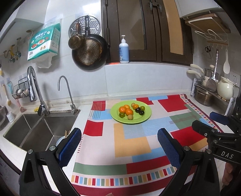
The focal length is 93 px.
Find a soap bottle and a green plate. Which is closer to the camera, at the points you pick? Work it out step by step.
Soap bottle: pixel (124, 50), depth ≈ 49.4 cm
Green plate: pixel (144, 119), depth ≈ 41.5 cm
Depths: 41.5 < 49.4
Closer to the camera: green plate
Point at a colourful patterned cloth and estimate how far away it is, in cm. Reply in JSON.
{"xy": [132, 145], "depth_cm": 31.3}
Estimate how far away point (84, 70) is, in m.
0.528
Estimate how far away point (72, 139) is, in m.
0.084
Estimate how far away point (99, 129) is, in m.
0.395
